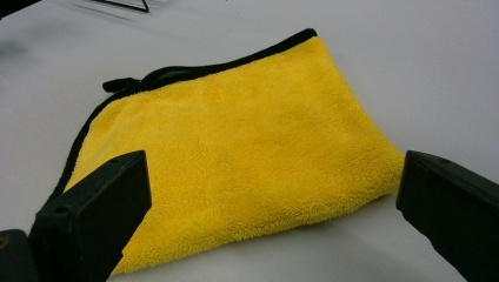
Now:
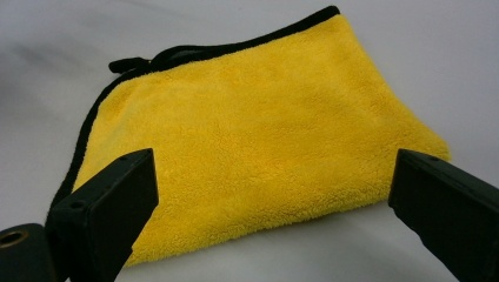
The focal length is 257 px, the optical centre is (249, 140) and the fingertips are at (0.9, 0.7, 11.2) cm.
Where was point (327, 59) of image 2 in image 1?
[304, 78]
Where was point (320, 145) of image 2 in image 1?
[292, 160]
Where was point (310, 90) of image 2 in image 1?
[286, 107]
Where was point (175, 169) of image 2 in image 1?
[155, 183]
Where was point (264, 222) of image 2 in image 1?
[233, 234]
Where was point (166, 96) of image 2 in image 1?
[152, 114]
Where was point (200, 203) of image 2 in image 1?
[175, 216]
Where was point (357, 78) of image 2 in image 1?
[330, 96]
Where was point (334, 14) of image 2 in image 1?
[311, 36]
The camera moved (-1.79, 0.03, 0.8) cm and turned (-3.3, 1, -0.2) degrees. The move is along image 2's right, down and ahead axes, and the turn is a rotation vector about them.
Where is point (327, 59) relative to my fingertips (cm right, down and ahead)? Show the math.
In image 1: (304, 78)
Lens distortion: small
With the camera's turn undone = (304, 78) rotated by (3.3, -1, 0.2) degrees = (300, 63)
Parallax in x = 300 - 327 = -27 px
Pixels from centre = 300 - 249 = 51 px
Depth = (focal length * move right - pixels from centre * move ahead) / parallax = (257 * (-1.79) - 51 * 0.8) / (-27) = (-460.03 - 40.8) / (-27) = -500.83 / (-27) = 18.5 cm
Right of the camera = (x - centre x) * depth / focal length = (327 - 249) * 18.5 / 257 = 5.6 cm
Down from the camera = (y - centre y) * depth / focal length = (59 - 140) * 18.5 / 257 = -5.8 cm
From the fingertips = (right, down, depth) - fingertips = (5.6, -5.8, 18.5) - (0.9, 0.7, 11.2) = (4.7, -6.5, 7.3) cm
Is that point where the fingertips would close? no
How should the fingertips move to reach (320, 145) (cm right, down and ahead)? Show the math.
In image 1: (292, 160)
Lens distortion: small
With the camera's turn undone = (292, 160) rotated by (3.3, -1, 0.2) degrees = (287, 145)
Parallax in x = 287 - 320 = -33 px
Pixels from centre = 287 - 249 = 38 px
Depth = (focal length * move right - pixels from centre * move ahead) / parallax = (257 * (-1.79) - 38 * 0.8) / (-33) = (-460.03 - 30.4) / (-33) = -490.43 / (-33) = 14.9 cm
Right of the camera = (x - centre x) * depth / focal length = (320 - 249) * 14.9 / 257 = 4.1 cm
Down from the camera = (y - centre y) * depth / focal length = (145 - 140) * 14.9 / 257 = 0.3 cm
From the fingertips = (right, down, depth) - fingertips = (4.1, 0.3, 14.9) - (0.9, 0.7, 11.2) = (3.2, -0.4, 3.7) cm
Is that point where the fingertips would close? no
